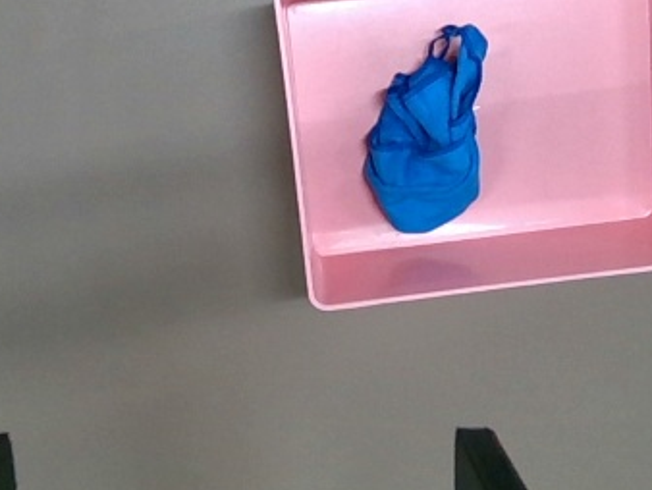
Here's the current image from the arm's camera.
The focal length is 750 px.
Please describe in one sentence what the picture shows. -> The picture shows a crumpled piece of blue fabric lying inside a pink bin on a plain grey surface, with dark gripper tips visible at the bottom edge.
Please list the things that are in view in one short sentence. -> A pink bin, a crumpled blue fabric item, a grey surface and two dark gripper tips are in view.
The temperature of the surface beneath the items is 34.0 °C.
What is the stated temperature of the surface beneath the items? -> 34.0 °C
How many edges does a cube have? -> A cube has twelve edges.
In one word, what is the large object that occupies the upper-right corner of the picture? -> Bin
Estimate the real-world distance between the blue wad at [429, 147] and the spot at [282, 386]. Report lengths in m. Roughly is fine. -> As the crow flies, the blue wad at [429, 147] to the spot at [282, 386] is 0.25 metres.
